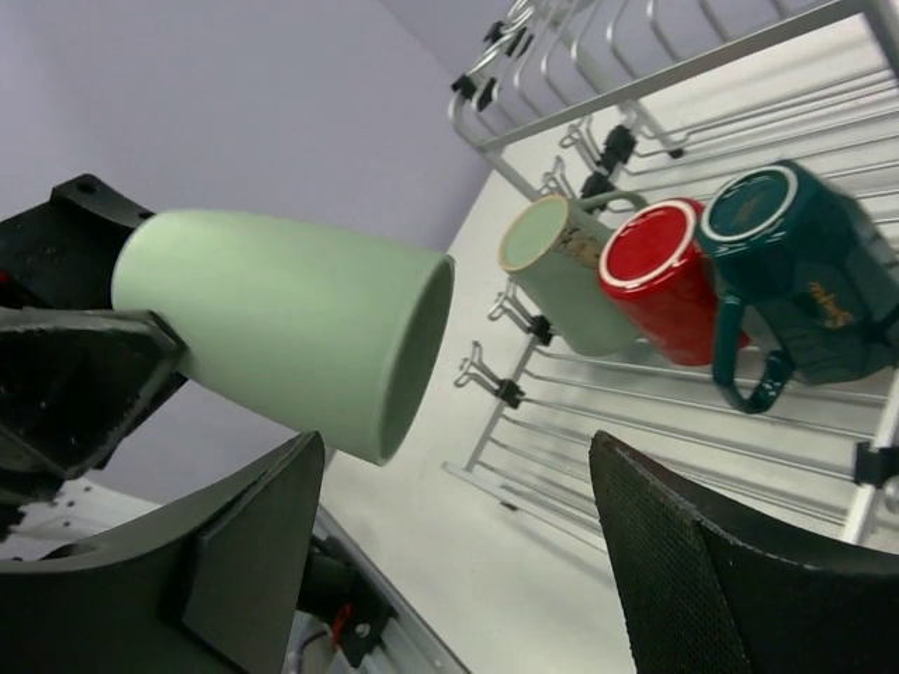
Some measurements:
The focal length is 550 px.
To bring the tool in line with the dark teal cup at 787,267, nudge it right.
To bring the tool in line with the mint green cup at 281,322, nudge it left.
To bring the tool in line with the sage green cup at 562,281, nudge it right.
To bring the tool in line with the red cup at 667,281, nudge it right.
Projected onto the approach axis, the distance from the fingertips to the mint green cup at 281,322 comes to 2.8 cm.
